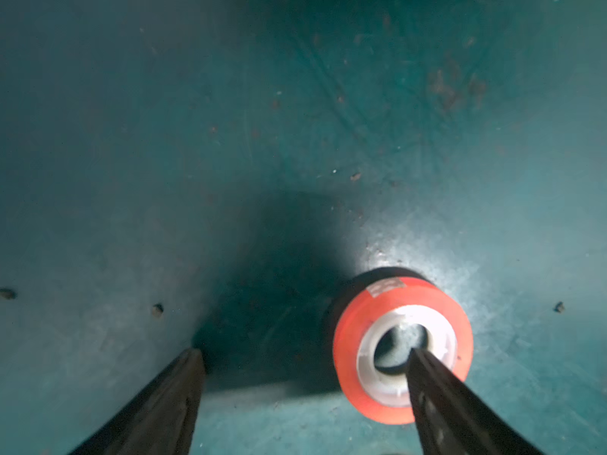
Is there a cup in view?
No, there isn't.
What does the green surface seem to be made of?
It seems to be made of painted metal.
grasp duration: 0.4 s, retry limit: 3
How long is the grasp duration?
0.4 s
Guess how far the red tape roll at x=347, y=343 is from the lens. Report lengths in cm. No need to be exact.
Approximately 9 cm.
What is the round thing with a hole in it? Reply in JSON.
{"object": "roll of tape"}
